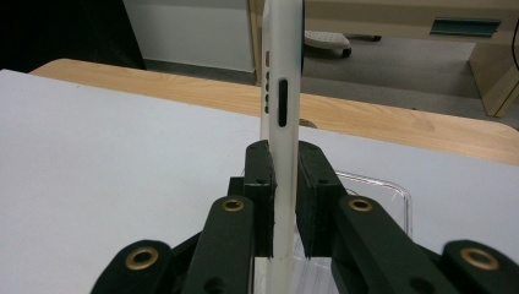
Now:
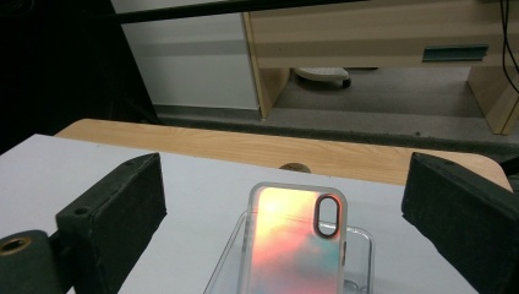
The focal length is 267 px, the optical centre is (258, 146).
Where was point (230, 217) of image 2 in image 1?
[228, 169]
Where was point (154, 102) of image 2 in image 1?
[144, 56]
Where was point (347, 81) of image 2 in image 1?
[347, 50]
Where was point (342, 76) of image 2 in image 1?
[342, 45]
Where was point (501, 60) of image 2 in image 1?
[511, 39]
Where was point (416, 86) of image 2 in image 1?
[417, 62]
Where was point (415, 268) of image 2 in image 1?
[434, 234]
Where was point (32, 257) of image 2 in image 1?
on the gripper
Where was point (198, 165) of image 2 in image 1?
[193, 114]
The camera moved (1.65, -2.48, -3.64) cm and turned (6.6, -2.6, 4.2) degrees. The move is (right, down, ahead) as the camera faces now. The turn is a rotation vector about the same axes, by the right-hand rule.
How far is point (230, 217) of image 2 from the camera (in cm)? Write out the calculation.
Match in image 1: (228, 169)
Lens distortion: small
Corrected for the turn = (228, 169) rotated by (-6.6, 2.6, -4.2) degrees = (243, 202)
Disparity in y = 202 − 217 = -15 px
Pixels from centre = 202 − 146 = 56 px
Depth = (focal length × move down − pixels from centre × move ahead) ÷ disparity = (267 × (-2.48) − 56 × (-3.64)) ÷ (-15) = (-662.16 − (-203.84)) ÷ (-15) = -458.32 ÷ (-15) = 30.6 cm
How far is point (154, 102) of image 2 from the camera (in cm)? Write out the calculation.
Match in image 1: (144, 56)
Lens distortion: small
Corrected for the turn = (144, 56) rotated by (-6.6, 2.6, -4.2) degrees = (156, 98)
Disparity in y = 98 − 102 = -4 px, too small to triangulate
Depth by eye ≈ 184.7 cm
